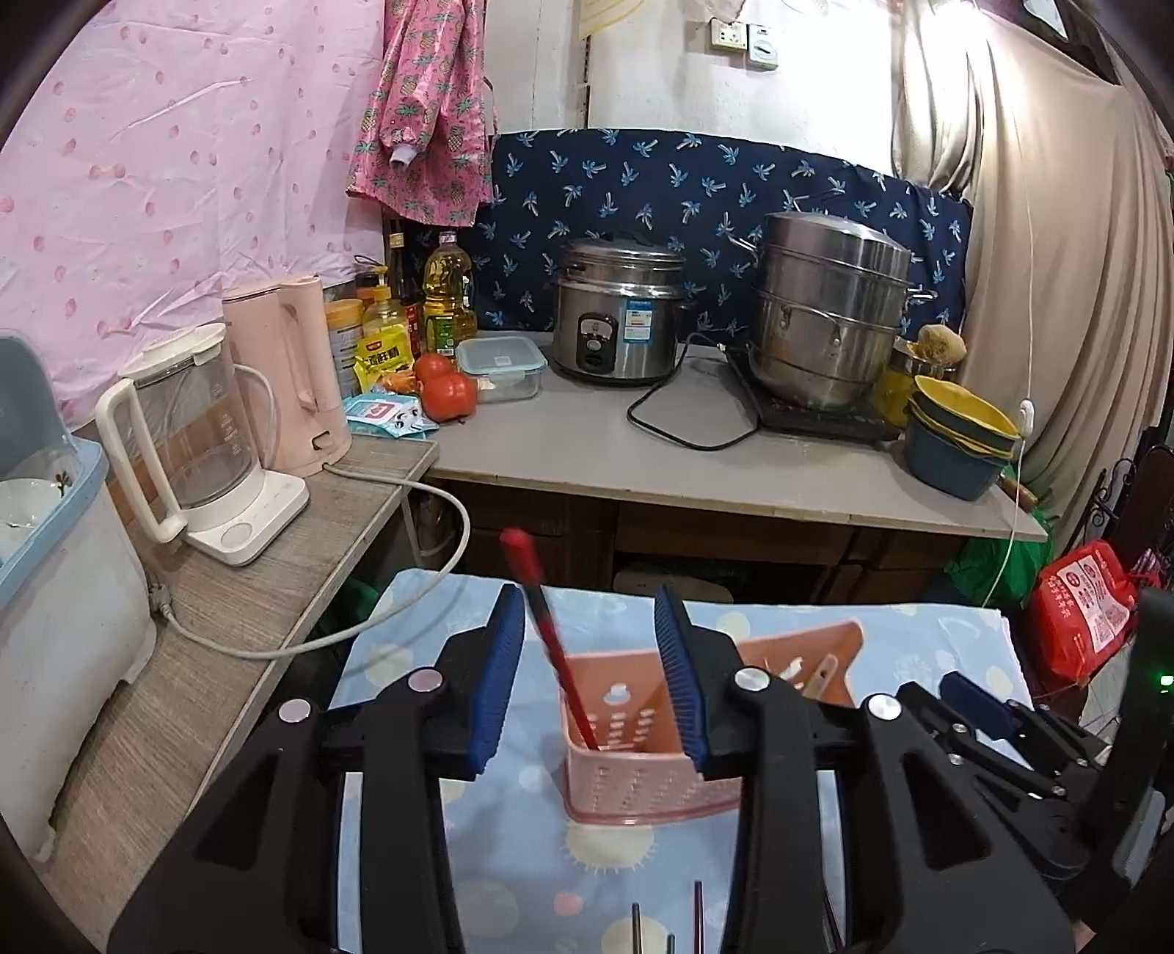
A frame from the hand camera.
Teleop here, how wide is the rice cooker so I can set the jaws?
227 mm
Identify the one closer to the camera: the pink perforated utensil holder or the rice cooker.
the pink perforated utensil holder
